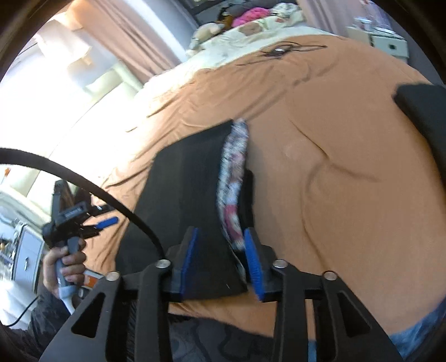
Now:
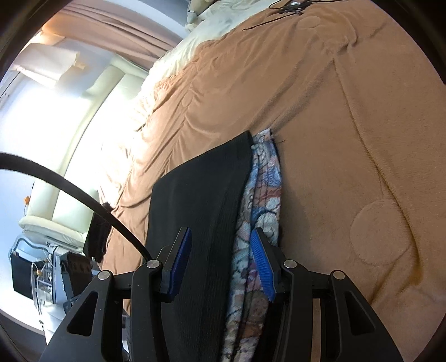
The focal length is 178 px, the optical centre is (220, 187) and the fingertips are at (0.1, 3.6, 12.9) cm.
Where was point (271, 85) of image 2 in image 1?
[247, 101]
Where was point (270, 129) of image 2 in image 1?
[244, 119]
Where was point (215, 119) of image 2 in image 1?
[206, 120]
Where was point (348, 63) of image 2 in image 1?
[295, 91]
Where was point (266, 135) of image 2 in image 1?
[241, 122]
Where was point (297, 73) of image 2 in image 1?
[263, 96]
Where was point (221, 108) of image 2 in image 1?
[212, 113]
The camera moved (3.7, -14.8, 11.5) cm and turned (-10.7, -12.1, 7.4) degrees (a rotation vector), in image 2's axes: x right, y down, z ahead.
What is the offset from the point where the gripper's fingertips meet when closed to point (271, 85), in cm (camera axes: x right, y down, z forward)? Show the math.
Same point in image 1: (247, 101)
Lens distortion: noticeable, but triangulation still works here
Corrected for the turn = (247, 101) rotated by (10.7, 12.1, -7.4) degrees = (277, 43)
Parallax in y = 43 - 85 = -42 px
Pixels from centre = 43 - 187 = -144 px
Depth = (focal length · move down - pixels from centre · move ahead) / parallax = (178 · (-14.8) - (-144) · 11.5) / (-42) = (-2634.4 - (-1656)) / (-42) = -978.4 / (-42) = 23.3 cm
Right of the camera ≈ 7.7 cm
Down from the camera ≈ -15.6 cm
Offset = (right, down, depth) - fingertips = (7.7, -15.6, 23.3) - (0.1, 3.6, 12.9) = (7.6, -19.2, 10.4) cm
Between the fingers? no
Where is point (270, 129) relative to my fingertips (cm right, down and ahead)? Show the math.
Same point in image 1: (244, 119)
Lens distortion: small
Corrected for the turn = (244, 119) rotated by (10.7, 12.1, -7.4) degrees = (276, 67)
Parallax in y = 67 - 129 = -62 px
Pixels from centre = 67 - 187 = -120 px
Depth = (focal length · move down - pixels from centre · move ahead) / parallax = (178 · (-14.8) - (-120) · 11.5) / (-62) = (-2634.4 - (-1380)) / (-62) = -1254.4 / (-62) = 20.2 cm
Right of the camera ≈ 6.0 cm
Down from the camera ≈ -7.1 cm
Offset = (right, down, depth) - fingertips = (6.0, -7.1, 20.2) - (0.1, 3.6, 12.9) = (5.9, -10.7, 7.3) cm
Between the fingers? no
